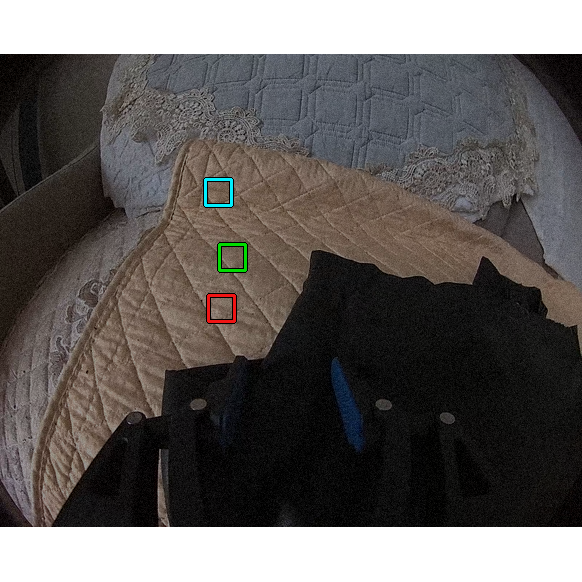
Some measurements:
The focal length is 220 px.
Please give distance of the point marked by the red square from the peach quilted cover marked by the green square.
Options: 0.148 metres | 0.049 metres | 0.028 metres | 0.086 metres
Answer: 0.049 metres
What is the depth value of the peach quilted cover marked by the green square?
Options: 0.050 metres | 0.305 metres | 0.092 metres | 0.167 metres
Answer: 0.167 metres
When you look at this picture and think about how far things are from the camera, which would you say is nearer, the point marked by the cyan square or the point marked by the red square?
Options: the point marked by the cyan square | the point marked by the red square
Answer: the point marked by the red square
